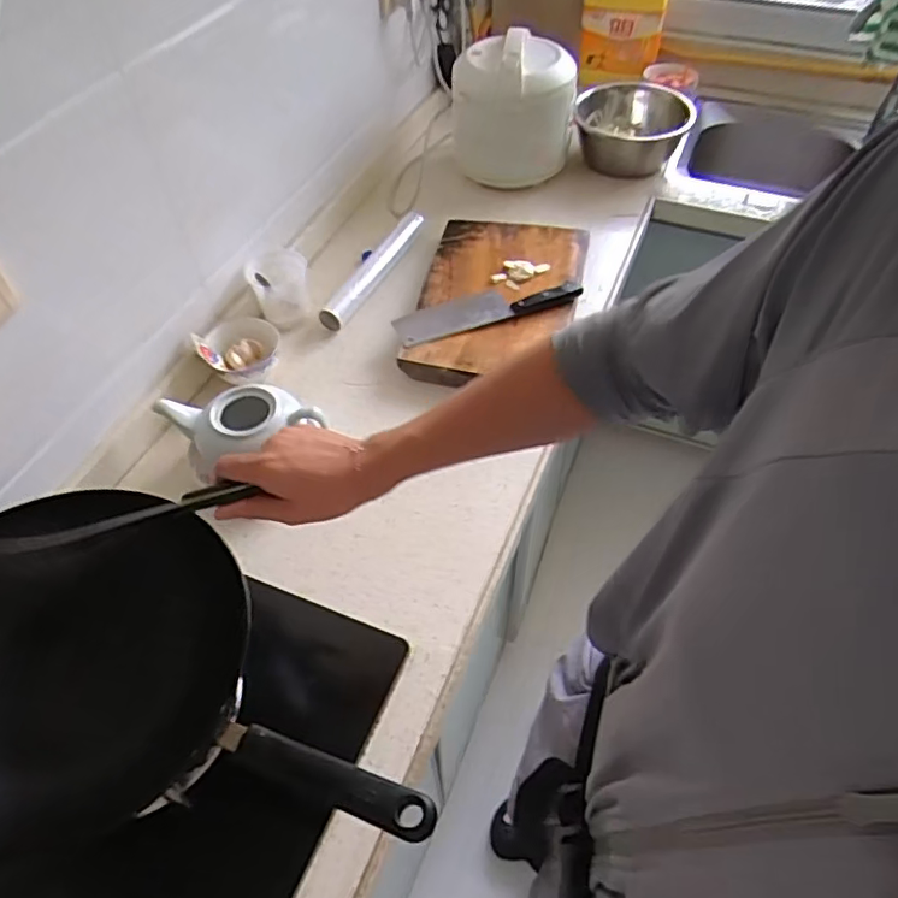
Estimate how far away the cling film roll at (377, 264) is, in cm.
116.5
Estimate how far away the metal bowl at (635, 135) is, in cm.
136.6
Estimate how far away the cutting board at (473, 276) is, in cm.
110.5
